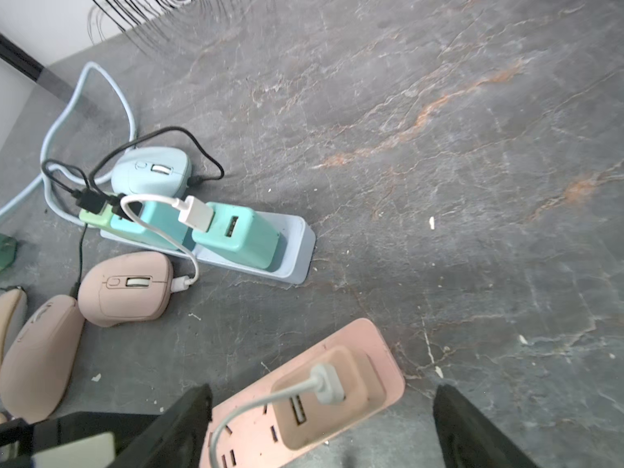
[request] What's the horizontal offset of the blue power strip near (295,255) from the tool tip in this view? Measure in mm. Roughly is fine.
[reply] left: 20 mm
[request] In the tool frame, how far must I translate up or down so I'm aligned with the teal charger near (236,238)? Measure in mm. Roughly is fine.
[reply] up: 21 mm
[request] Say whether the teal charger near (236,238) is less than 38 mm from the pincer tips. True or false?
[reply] false
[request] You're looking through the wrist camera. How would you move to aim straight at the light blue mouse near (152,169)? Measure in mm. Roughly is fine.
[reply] left: 174 mm; up: 26 mm
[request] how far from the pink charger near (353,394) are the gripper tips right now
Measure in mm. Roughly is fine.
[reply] approximately 16 mm
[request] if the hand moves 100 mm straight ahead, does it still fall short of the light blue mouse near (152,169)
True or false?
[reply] true
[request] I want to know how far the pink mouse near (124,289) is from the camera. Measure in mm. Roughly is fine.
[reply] approximately 235 mm
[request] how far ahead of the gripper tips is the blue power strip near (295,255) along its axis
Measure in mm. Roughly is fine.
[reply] approximately 105 mm
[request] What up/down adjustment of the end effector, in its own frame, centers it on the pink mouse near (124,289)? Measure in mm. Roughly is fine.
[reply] down: 50 mm
